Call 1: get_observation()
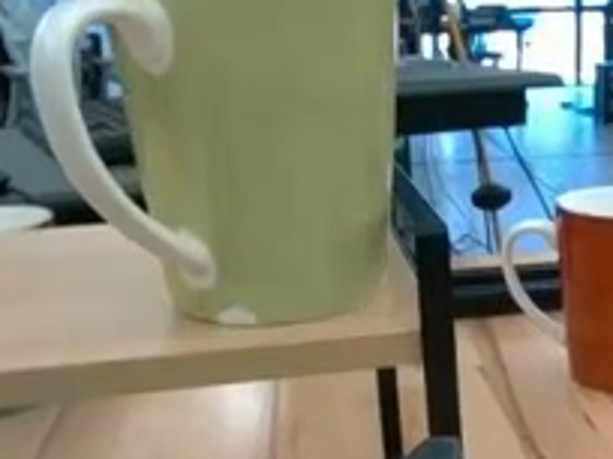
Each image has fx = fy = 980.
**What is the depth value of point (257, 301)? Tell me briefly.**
32.3 centimetres, roughly.

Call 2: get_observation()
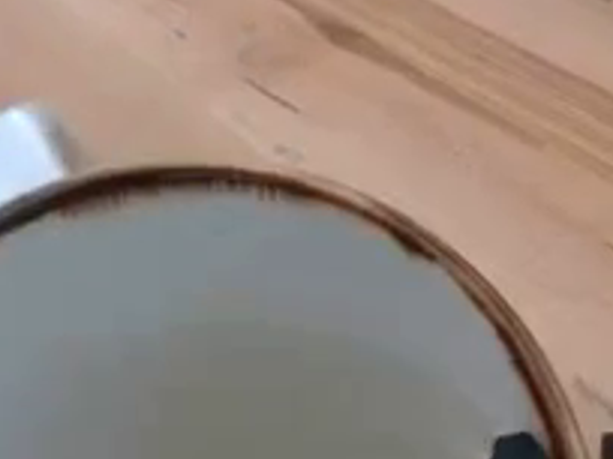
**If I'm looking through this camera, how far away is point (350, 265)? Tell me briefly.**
Close to 12.9 centimetres.

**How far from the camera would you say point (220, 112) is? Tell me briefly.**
About 32.5 centimetres.

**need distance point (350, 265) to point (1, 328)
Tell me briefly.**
Around 5.2 centimetres, point to point.

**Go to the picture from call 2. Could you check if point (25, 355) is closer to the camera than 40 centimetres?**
yes

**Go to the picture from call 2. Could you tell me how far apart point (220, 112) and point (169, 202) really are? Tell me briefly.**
~18.8 centimetres

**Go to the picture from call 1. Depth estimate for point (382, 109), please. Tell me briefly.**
Close to 33.0 centimetres.

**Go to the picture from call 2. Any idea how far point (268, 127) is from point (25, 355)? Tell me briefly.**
approx 17.6 centimetres

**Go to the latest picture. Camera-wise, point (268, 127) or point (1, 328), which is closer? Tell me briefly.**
Point (1, 328).

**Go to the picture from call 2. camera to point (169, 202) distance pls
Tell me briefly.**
Approximately 14.1 centimetres.

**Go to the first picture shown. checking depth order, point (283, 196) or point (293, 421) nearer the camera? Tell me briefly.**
Point (283, 196) sits closer.

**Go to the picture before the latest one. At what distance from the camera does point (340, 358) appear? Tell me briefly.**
I'd estimate 31.5 centimetres.

